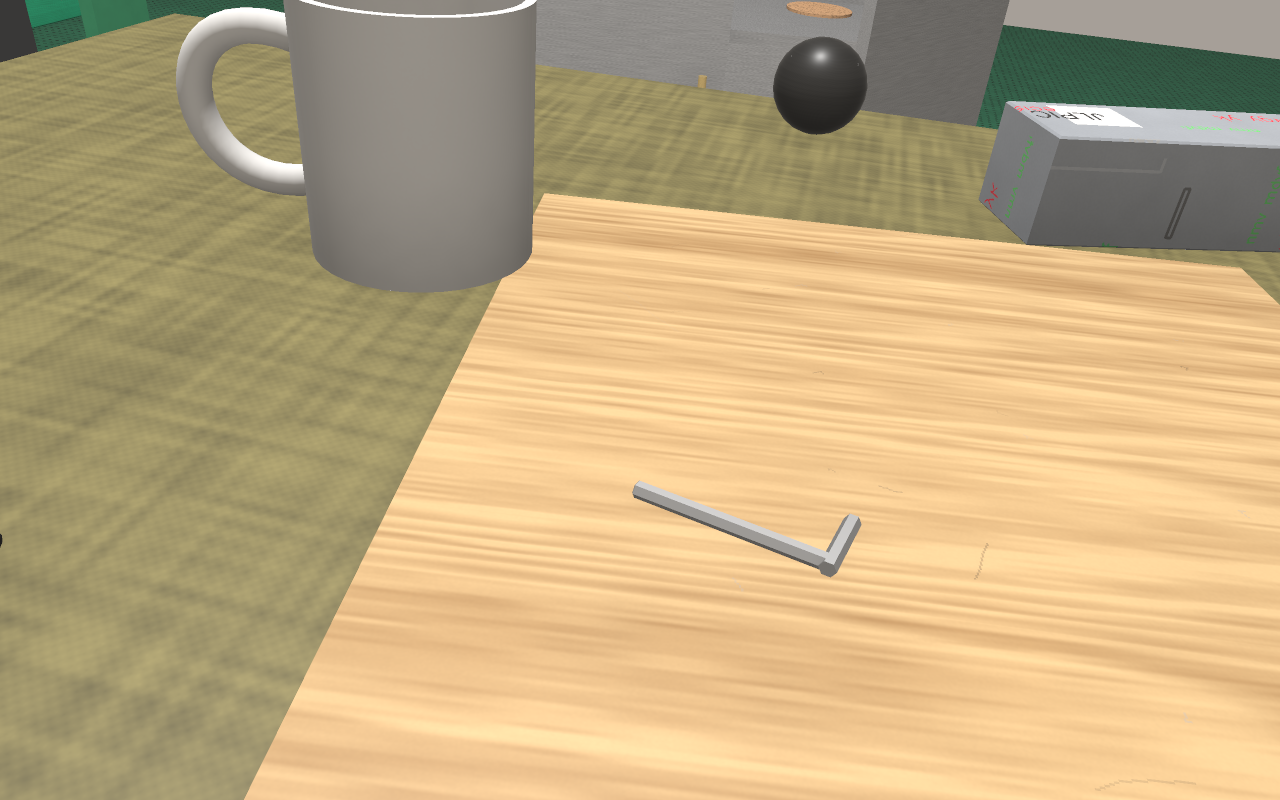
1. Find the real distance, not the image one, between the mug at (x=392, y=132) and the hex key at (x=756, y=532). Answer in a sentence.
I get 14.7 centimetres.
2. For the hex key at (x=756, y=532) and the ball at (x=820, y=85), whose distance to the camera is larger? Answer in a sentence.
It would be the ball.
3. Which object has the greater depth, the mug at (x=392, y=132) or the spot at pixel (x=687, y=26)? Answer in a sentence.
I'd go with the spot at pixel (x=687, y=26).
